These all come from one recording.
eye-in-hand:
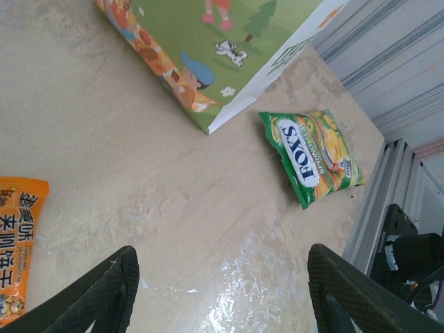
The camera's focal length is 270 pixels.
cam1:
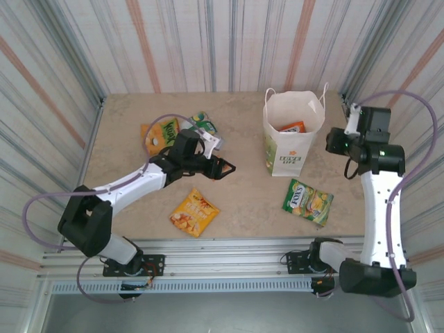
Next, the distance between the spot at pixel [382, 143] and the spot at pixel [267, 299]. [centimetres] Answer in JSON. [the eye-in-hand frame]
{"answer_cm": 46.5}
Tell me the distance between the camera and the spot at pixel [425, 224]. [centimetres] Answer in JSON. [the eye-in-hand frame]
{"answer_cm": 51.0}
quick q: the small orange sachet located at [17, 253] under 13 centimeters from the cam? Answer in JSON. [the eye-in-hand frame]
{"answer": false}
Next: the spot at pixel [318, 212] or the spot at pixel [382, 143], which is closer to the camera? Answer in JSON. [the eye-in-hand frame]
{"answer": "spot at pixel [318, 212]"}
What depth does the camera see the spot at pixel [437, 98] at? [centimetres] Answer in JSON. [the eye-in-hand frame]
{"answer_cm": 52.8}
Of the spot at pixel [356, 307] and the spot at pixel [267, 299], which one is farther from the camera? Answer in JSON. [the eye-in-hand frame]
{"answer": "spot at pixel [267, 299]"}
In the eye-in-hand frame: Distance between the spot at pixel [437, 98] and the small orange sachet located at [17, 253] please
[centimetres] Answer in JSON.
{"answer_cm": 69.2}
